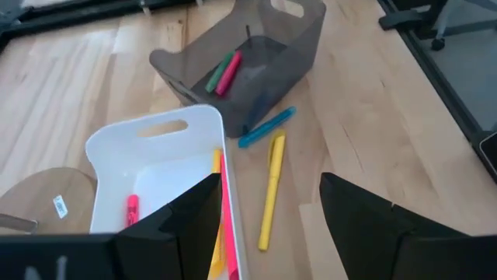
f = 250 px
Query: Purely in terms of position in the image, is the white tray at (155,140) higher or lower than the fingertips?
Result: The white tray at (155,140) is higher in the image.
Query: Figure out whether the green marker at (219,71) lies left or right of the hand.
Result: Going by the photo, left.
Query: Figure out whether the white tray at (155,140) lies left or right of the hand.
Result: Going by the photo, left.
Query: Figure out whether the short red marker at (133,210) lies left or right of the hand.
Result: Going by the photo, left.
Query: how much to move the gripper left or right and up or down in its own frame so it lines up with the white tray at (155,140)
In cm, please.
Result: Move 11.8 cm to the left and 4.0 cm down.
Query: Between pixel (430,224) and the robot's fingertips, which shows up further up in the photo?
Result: In the photo, the robot's fingertips appear further up.
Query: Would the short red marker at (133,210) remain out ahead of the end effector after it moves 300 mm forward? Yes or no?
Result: no
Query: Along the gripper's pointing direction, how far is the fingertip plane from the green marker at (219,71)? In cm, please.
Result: It's 28.5 cm.
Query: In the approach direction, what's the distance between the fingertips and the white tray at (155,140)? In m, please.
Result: Approx. 0.171 m.
